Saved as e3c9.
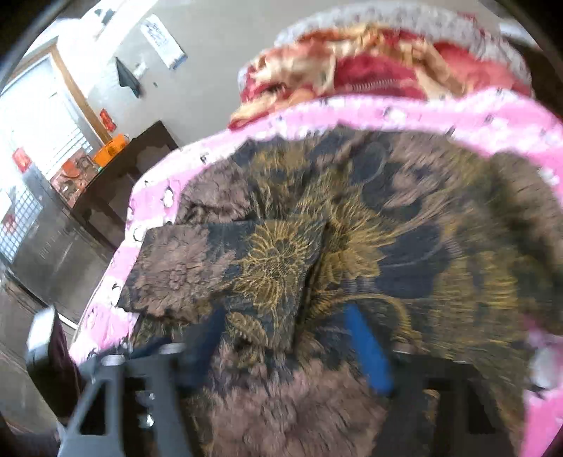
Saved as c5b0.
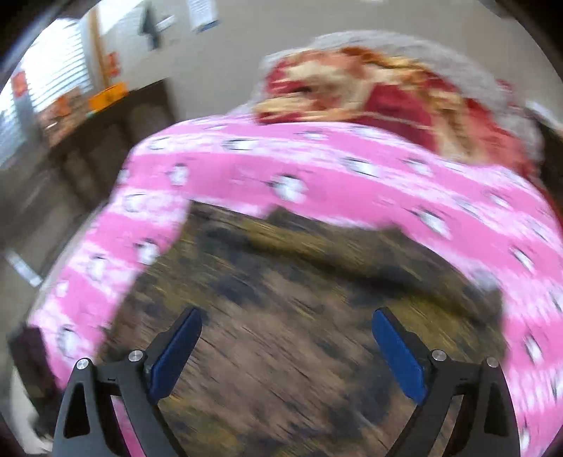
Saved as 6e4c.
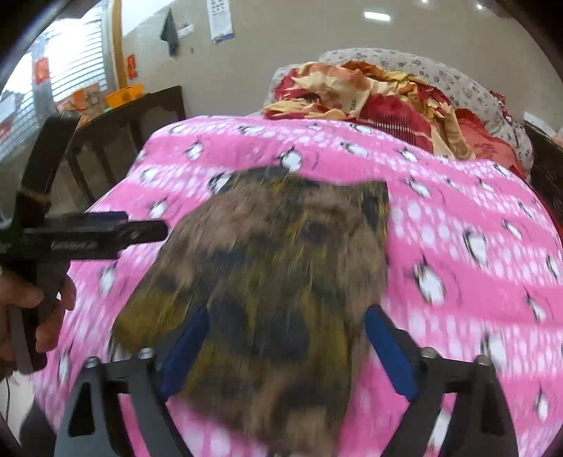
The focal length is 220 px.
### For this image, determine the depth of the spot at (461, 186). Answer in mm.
About 278 mm.

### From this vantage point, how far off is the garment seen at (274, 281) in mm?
About 162 mm.

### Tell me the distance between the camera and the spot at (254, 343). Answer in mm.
About 134 mm.

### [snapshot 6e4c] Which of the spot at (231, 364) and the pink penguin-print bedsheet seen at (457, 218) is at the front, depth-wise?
The spot at (231, 364).

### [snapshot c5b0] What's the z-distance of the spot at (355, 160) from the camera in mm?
About 286 mm.

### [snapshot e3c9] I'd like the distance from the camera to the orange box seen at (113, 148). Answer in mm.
About 1060 mm.

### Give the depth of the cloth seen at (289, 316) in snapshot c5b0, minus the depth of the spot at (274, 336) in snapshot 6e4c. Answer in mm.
56 mm.

